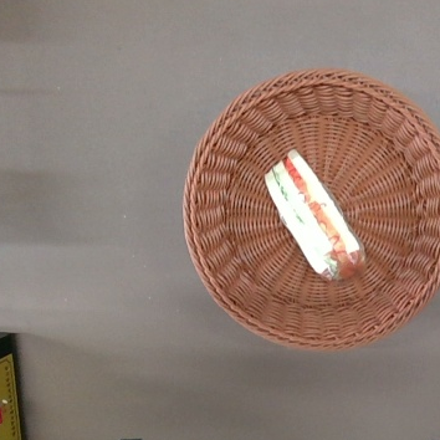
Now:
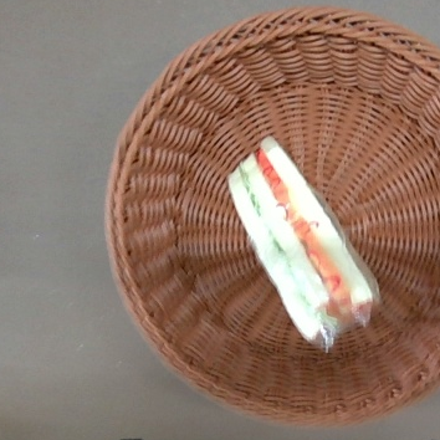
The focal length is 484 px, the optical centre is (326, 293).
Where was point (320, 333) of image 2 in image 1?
[326, 270]
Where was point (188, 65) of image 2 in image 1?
[244, 102]
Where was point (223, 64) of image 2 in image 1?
[265, 102]
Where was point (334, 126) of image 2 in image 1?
[337, 143]
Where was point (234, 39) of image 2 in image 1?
[274, 87]
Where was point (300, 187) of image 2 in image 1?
[314, 181]
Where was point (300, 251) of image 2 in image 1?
[313, 221]
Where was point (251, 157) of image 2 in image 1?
[280, 163]
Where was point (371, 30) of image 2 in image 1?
[361, 83]
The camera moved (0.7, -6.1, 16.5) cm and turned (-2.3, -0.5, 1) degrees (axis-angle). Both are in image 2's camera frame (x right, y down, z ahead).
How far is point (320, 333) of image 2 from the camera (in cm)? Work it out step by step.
In image 1: (326, 270)
Lens distortion: small
Without the rotation = (326, 270) rotated by (2.3, 0.5, -1) degrees = (330, 250)
Disparity in y = 250 - 333 = -83 px
Pixels from centre = 250 - 293 = -43 px
Depth = (focal length * move down - pixels from centre * move ahead) / disparity = (484 * (-6.1) - (-43) * 16.5) / (-83) = (-2952.4 - (-709.5)) / (-83) = -2242.9 / (-83) = 27.0 cm
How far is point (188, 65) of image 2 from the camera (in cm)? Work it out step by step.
In image 1: (244, 102)
Lens distortion: small
Without the rotation = (244, 102) rotated by (2.3, 0.5, -1) degrees = (243, 81)
Disparity in x = 243 - 188 = 55 px
Pixels from centre = 243 - 326 = -83 px
Depth = (focal length * move right - pixels from centre * move ahead) / disparity = (484 * 0.7 - (-83) * 16.5) / 55 = (338.8 - (-1369.5)) / 55 = 1708.3 / 55 = 31.1 cm
